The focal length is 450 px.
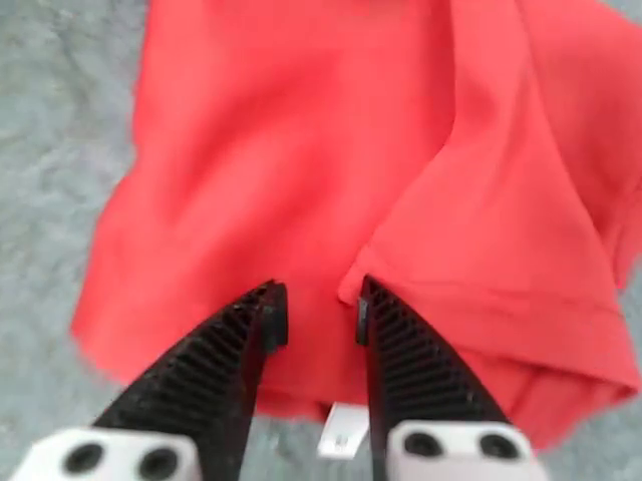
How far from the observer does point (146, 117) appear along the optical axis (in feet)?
0.430

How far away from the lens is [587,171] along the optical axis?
0.493 feet

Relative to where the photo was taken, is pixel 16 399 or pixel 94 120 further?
pixel 16 399

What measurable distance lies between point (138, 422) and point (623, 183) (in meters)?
0.156

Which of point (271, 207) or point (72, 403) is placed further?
point (72, 403)

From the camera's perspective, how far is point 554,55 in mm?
147

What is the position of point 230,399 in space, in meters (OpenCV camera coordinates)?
(-0.017, 0.033, 0.091)

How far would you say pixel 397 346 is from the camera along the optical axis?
108 mm

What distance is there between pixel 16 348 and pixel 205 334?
92mm

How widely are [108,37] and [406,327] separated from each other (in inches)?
4.59

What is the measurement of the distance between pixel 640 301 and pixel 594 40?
0.099 m

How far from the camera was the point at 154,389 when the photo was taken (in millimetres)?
92

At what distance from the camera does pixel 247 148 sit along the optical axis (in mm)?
136

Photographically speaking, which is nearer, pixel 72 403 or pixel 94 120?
pixel 94 120

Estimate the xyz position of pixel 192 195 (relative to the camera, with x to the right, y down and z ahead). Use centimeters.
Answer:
(-3.6, -1.1, 13.4)

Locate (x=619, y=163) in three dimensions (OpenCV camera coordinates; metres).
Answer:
(0.099, -0.022, 0.148)

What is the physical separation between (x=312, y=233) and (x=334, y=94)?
0.145 feet

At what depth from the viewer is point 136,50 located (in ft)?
0.437

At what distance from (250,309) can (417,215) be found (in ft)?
0.200

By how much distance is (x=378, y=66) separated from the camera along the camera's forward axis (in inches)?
5.83

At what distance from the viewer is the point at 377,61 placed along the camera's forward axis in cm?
14.8
